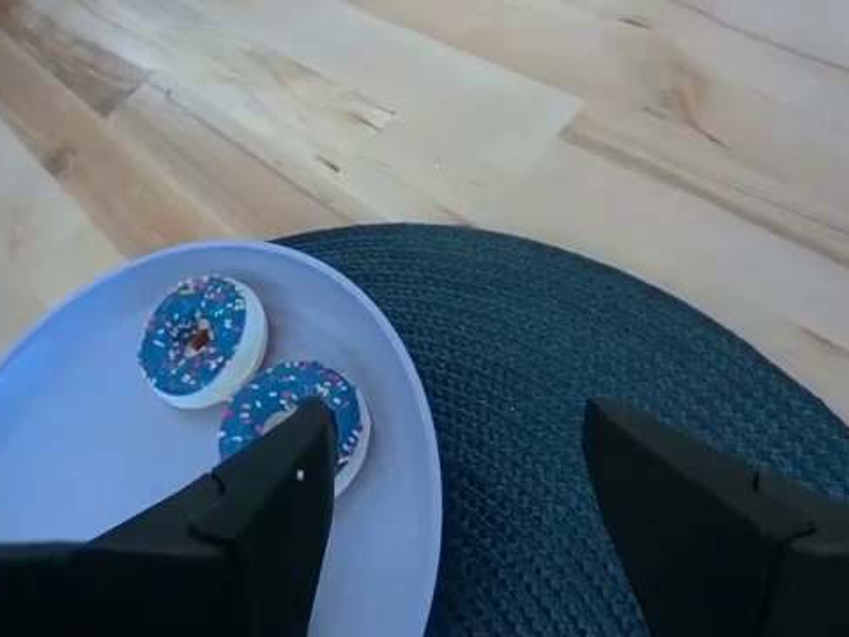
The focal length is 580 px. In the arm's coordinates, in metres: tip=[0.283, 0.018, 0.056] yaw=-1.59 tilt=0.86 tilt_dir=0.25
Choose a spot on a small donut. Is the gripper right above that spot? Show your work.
Small donut: at (202, 351)
Spot straight below the gripper: (511, 484)
Error right in the image ≈ -0.100 m
Error up in the image ≈ 0.046 m
Image right, in the arm's axes = (cos(yaw), sin(yaw)) = (cos(-1.59), sin(-1.59)) = (-0.019, -1.000)
Image up, in the arm's axes = (-sin(yaw), cos(yaw)) = (1.000, -0.019)
Move = error right * image right + error up * image up = -0.100 * (-0.019, -1.000) + 0.046 * (1.000, -0.019) = (0.048, 0.099) m
Goal = tip + move = (0.283, 0.018) + (0.048, 0.099) = (0.331, 0.117) m
Distance to move = sqrt(0.048^2 + 0.099^2) = 0.110 m
Lined up (within 0.02 m)? 0.110 >= 0.02, so no
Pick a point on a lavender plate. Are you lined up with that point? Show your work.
Lavender plate: at (64, 448)
Spot straight below the gripper: (511, 484)
Error right in the image ≈ -0.167 m
Error up in the image ≈ 0.021 m
Image right, in the arm's axes = (cos(yaw), sin(yaw)) = (cos(-1.59), sin(-1.59)) = (-0.019, -1.000)
Image up, in the arm's axes = (-sin(yaw), cos(yaw)) = (1.000, -0.019)
Move = error right * image right + error up * image up = -0.167 * (-0.019, -1.000) + 0.021 * (1.000, -0.019) = (0.024, 0.167) m
Goal = tip + move = (0.283, 0.018) + (0.024, 0.167) = (0.307, 0.185) m
Distance to move = sqrt(0.024^2 + 0.167^2) = 0.169 m
Lined up (within 0.02 m)? 0.169 >= 0.02, so no
